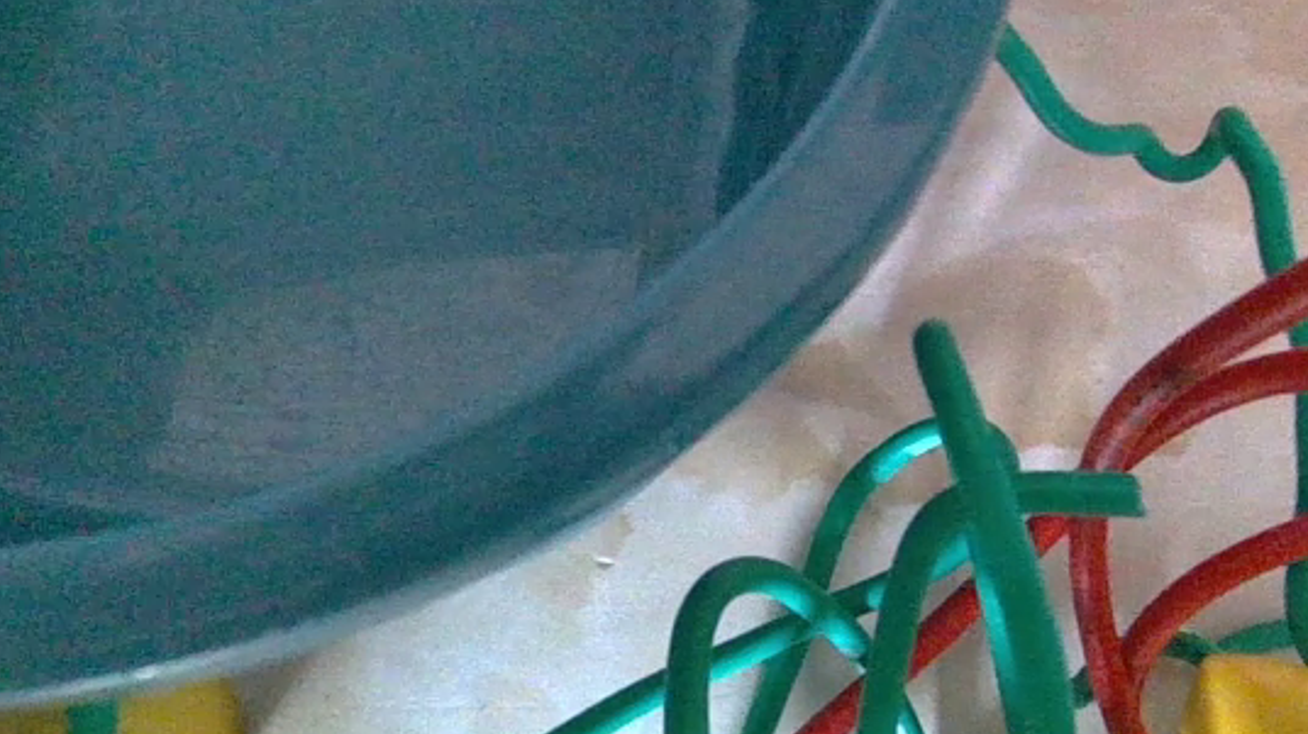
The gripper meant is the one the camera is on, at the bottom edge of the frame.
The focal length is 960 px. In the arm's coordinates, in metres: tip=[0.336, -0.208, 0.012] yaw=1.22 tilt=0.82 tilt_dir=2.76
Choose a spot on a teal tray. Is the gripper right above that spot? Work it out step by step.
Teal tray: pixel (423, 128)
Spot straight below the gripper: (704, 704)
Gap right in the picture ~ -0.034 m
Gap up in the picture ~ 0.065 m
Picture right, in the arm's axes = (cos(yaw), sin(yaw)) = (cos(1.22), sin(1.22)) = (0.344, 0.939)
Picture up, in the arm's axes = (-sin(yaw), cos(yaw)) = (-0.939, 0.344)
Move = gap right * picture right + gap up * picture up = -0.034 * (0.344, 0.939) + 0.065 * (-0.939, 0.344) = (-0.073, -0.010) m
New position = tip + move = (0.336, -0.208) + (-0.073, -0.010) = (0.263, -0.218) m
Length of the move = sqrt((-0.073)**2 + (-0.010)**2) = 0.074 m
Lined up (within 0.02 m)? 0.074 >= 0.02, so no
